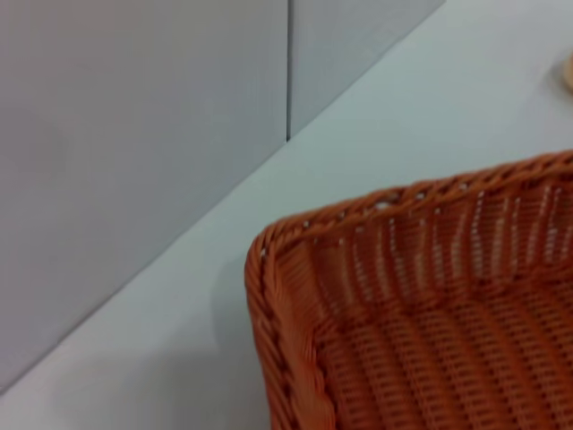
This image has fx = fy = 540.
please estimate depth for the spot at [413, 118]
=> About 453 millimeters
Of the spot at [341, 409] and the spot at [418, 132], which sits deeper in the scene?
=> The spot at [418, 132]
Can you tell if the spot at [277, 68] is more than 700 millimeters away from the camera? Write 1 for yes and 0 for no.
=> 0
